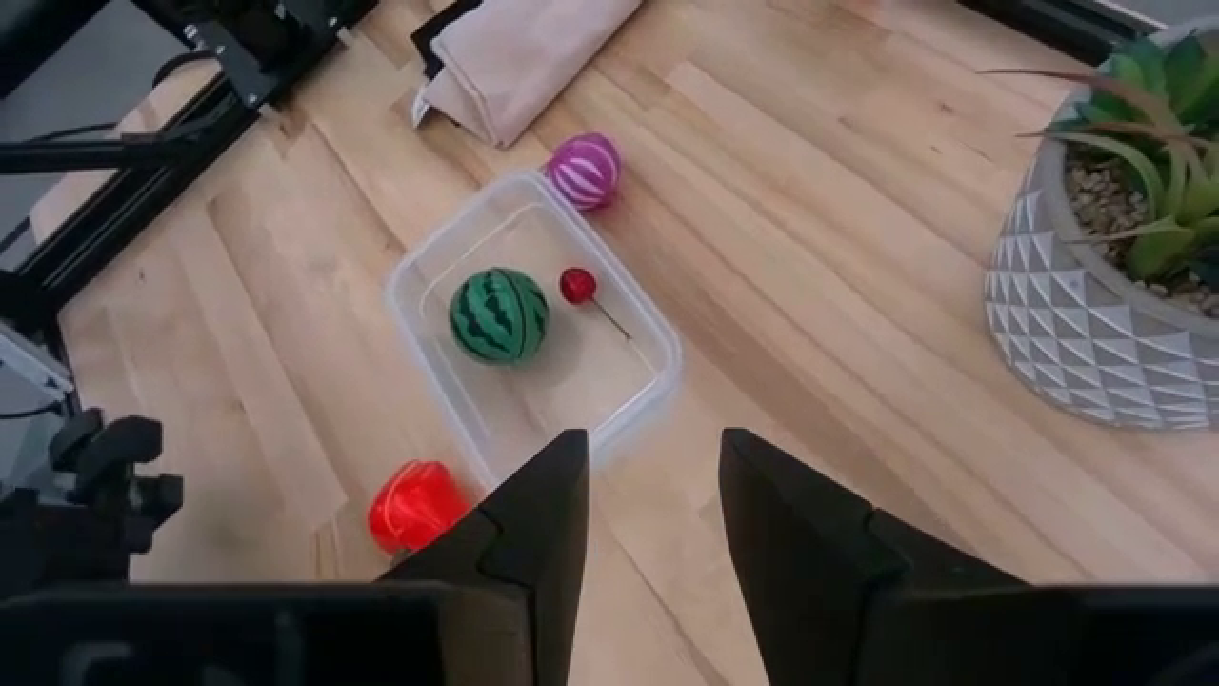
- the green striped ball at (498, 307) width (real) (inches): 2.3
